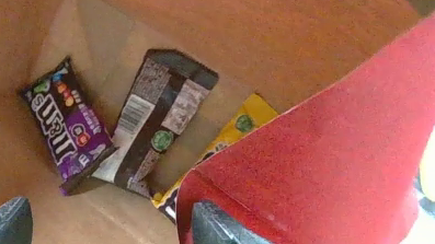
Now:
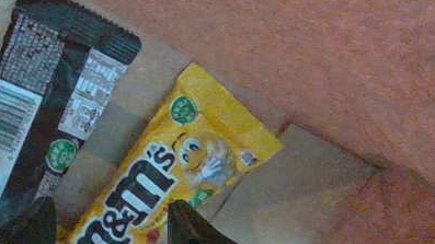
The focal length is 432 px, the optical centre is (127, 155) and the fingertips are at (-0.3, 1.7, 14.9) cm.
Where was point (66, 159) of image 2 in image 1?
[164, 143]
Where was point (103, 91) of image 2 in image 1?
[191, 104]
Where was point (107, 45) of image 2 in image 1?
[197, 77]
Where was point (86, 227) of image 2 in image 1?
[172, 192]
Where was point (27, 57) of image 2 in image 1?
[149, 82]
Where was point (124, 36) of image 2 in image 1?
[208, 72]
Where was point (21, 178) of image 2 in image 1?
[135, 150]
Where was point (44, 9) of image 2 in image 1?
[161, 55]
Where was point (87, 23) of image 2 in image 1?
[186, 64]
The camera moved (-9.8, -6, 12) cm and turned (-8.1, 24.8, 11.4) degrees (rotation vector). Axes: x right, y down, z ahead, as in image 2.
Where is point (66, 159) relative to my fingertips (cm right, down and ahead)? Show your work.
Same point in image 1: (164, 143)
Lens distortion: small
Corrected for the turn = (164, 143) rotated by (8.1, -24.8, -11.4) degrees = (-39, 90)
Parallax in x = -39 - 66 = -105 px
Pixels from centre = -39 - 127 = -166 px
Depth = (focal length · move right - pixels from centre · move ahead) / parallax = (432 · (-9.8) - (-166) · 12) / (-105) = (-4233.6 - (-1992)) / (-105) = -2241.6 / (-105) = 21.3 cm
Right of the camera = (x - centre x) · depth / focal length = (66 - 127) · 21.3 / 432 = -3.0 cm
Down from the camera = (y - centre y) · depth / focal length = (159 - 155) · 21.3 / 432 = 0.2 cm
Offset = (right, down, depth) - fingertips = (-3.0, 0.2, 21.3) - (-0.3, 1.7, 14.9) = (-2.7, -1.5, 6.4) cm
If I closed now, would that point be between the fingertips? no
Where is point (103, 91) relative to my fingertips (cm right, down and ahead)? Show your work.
Same point in image 1: (191, 104)
Lens distortion: small
Corrected for the turn = (191, 104) rotated by (8.1, -24.8, -11.4) degrees = (-19, 44)
Parallax in x = -19 - 103 = -122 px
Pixels from centre = -19 - 127 = -146 px
Depth = (focal length · move right - pixels from centre · move ahead) / parallax = (432 · (-9.8) - (-146) · 12) / (-122) = (-4233.6 - (-1752)) / (-122) = -2481.6 / (-122) = 20.3 cm
Right of the camera = (x - centre x) · depth / focal length = (103 - 127) · 20.3 / 432 = -1.1 cm
Down from the camera = (y - centre y) · depth / focal length = (91 - 155) · 20.3 / 432 = -3.0 cm
Offset = (right, down, depth) - fingertips = (-1.1, -3.0, 20.3) - (-0.3, 1.7, 14.9) = (-0.8, -4.7, 5.4) cm
If I closed now, would that point be between the fingertips? no
